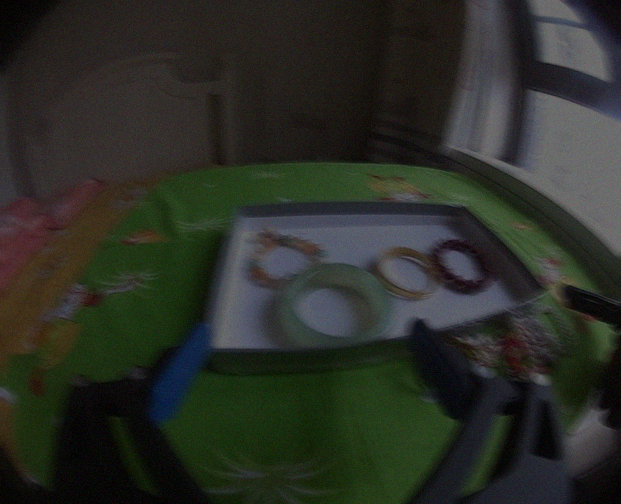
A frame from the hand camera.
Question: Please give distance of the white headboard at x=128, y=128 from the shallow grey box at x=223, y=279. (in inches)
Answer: Around 49.4 inches.

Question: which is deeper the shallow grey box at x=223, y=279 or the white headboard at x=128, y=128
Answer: The white headboard.

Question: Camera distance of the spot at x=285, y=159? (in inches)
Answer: Around 43.9 inches.

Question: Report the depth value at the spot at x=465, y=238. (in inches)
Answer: Around 10.3 inches.

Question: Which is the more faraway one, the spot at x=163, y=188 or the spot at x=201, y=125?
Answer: The spot at x=201, y=125.

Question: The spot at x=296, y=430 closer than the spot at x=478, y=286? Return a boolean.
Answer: True

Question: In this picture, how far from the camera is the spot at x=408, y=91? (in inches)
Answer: Around 27.8 inches.

